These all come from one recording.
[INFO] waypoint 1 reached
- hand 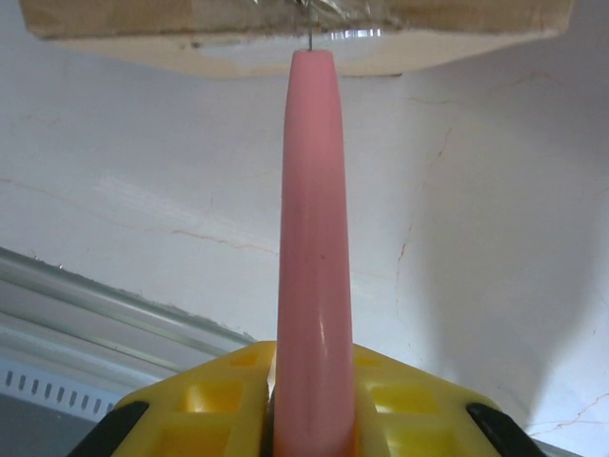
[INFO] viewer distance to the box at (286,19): 3.3 in
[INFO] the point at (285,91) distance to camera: 9.6 in
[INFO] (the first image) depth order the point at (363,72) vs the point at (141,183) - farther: the point at (141,183)
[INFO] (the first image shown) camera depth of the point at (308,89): 2.7 in
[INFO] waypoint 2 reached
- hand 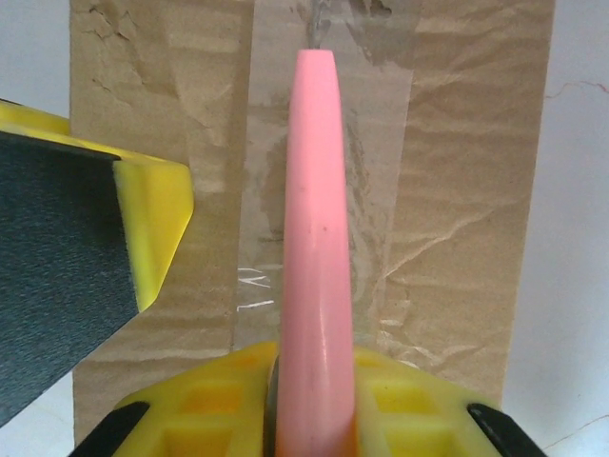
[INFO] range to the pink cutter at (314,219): 2.5 in
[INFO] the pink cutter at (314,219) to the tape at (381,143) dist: 2.1 in
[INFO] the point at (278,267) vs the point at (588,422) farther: the point at (588,422)
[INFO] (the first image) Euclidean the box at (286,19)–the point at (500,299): 11.3 in
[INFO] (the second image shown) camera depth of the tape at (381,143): 4.1 in
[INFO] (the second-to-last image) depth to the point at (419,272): 11.4 in
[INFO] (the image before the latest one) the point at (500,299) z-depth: 11.7 in
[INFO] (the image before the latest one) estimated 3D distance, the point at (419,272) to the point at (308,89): 9.7 in
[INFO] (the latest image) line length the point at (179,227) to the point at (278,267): 1.2 in
